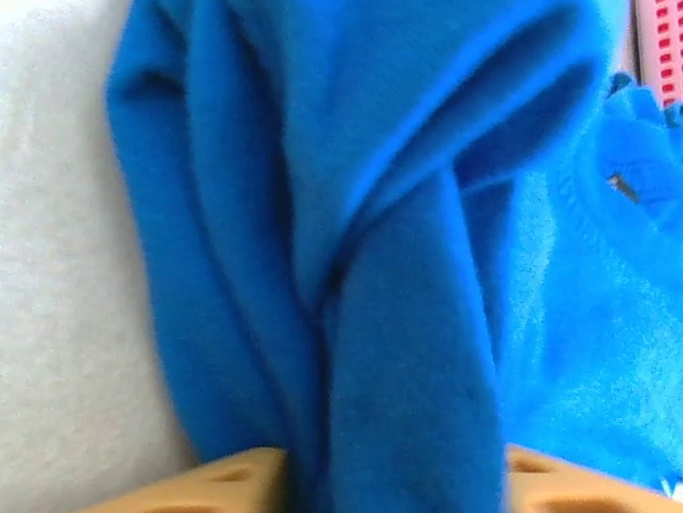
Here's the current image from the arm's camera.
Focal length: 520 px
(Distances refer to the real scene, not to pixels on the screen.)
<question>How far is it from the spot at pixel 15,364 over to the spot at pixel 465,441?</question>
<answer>approximately 63 mm</answer>
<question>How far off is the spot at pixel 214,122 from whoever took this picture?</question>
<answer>approximately 80 mm</answer>
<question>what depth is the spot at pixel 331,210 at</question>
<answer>approximately 71 mm</answer>
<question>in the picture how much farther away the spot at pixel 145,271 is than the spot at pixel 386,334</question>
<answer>approximately 22 mm</answer>
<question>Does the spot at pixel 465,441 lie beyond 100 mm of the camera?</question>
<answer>no</answer>
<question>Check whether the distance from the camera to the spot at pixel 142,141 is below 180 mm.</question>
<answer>yes</answer>
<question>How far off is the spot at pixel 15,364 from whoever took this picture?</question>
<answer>approximately 75 mm</answer>
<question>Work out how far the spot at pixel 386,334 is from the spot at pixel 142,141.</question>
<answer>approximately 50 mm</answer>
